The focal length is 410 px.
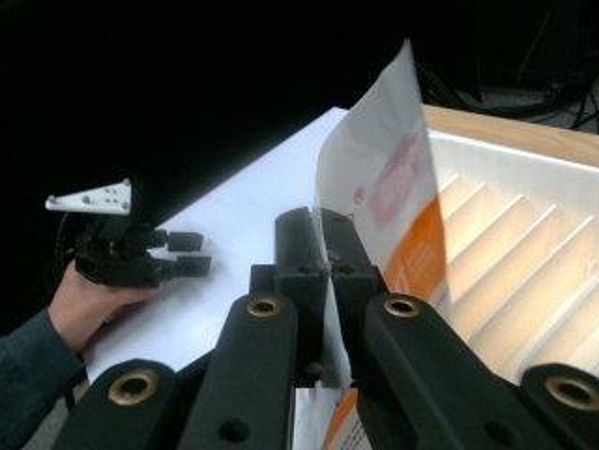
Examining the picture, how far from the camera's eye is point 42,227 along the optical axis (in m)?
1.060

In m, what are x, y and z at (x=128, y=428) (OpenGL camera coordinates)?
(-0.021, -0.025, -0.049)

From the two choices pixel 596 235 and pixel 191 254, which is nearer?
pixel 596 235

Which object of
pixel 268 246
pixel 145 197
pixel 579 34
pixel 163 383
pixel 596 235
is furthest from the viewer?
pixel 579 34

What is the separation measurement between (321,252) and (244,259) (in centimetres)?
38.3

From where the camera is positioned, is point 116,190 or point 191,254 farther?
point 191,254

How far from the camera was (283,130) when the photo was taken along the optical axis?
145.3 centimetres

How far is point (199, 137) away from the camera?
125.0 centimetres

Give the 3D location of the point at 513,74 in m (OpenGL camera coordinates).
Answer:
(0.784, 0.555, -1.552)

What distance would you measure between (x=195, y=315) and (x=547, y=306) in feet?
1.024

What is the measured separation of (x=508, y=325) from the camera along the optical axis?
27.5 centimetres

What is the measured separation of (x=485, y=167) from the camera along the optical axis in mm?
343

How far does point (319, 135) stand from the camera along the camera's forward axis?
2.064 ft

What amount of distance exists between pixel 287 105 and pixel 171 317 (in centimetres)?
112.6

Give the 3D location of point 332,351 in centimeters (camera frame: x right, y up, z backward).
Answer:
(0.6, -2.5, -8.1)

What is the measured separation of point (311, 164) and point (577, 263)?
1.150 feet

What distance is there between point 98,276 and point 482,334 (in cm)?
34.2

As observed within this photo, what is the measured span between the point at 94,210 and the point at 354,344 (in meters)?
0.356

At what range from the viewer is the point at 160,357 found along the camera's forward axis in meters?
0.394

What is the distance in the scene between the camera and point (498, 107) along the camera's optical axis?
1.574 m

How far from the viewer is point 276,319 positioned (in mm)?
71

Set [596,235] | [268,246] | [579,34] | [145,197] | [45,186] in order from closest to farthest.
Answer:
[596,235] < [268,246] < [45,186] < [145,197] < [579,34]

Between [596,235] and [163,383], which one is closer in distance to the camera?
[163,383]
